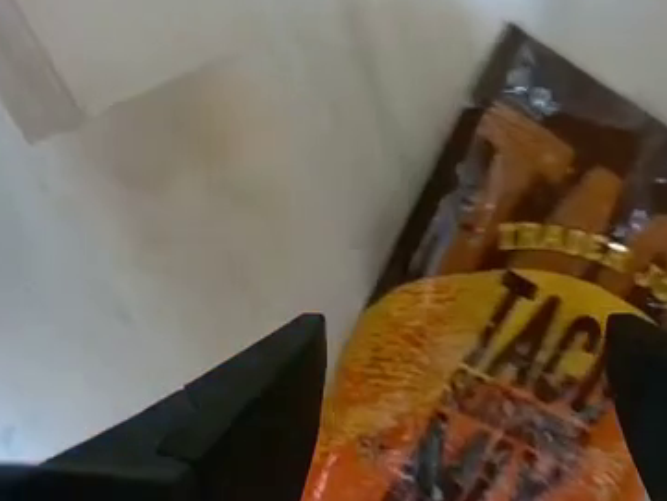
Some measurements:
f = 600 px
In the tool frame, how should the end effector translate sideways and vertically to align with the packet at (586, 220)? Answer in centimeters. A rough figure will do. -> 2 cm to the right; 2 cm up.
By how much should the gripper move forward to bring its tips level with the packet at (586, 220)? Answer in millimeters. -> 6 mm.
